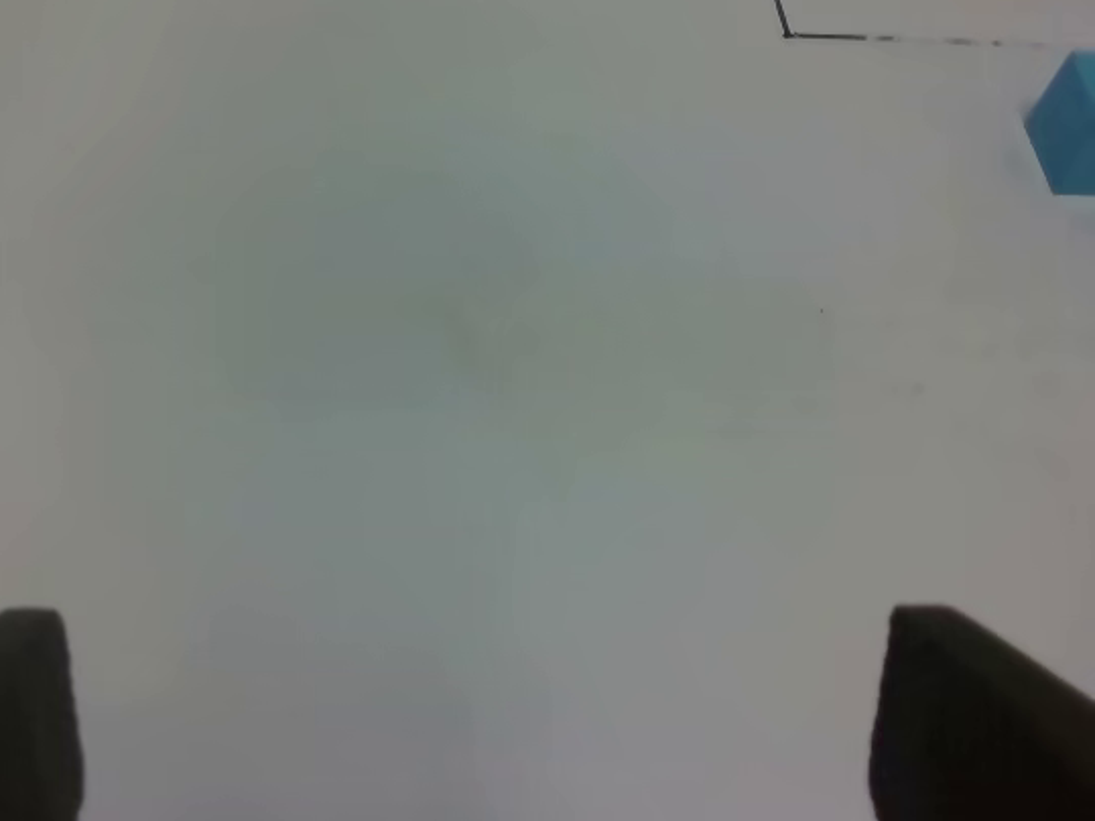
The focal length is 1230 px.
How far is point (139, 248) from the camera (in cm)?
42.3
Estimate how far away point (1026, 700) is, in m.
0.099
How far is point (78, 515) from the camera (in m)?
0.368
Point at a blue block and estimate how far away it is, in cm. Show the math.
Pixel: (1061, 120)
Edges: (1060, 70), (1060, 194)
Size in pixels = 194 − 70 = 124 px
Real size ≈ 4.8 cm
Distance from the camera = focal length × real size ÷ size in pixels = 1230 × 4.8 ÷ 124 = 47.6 cm
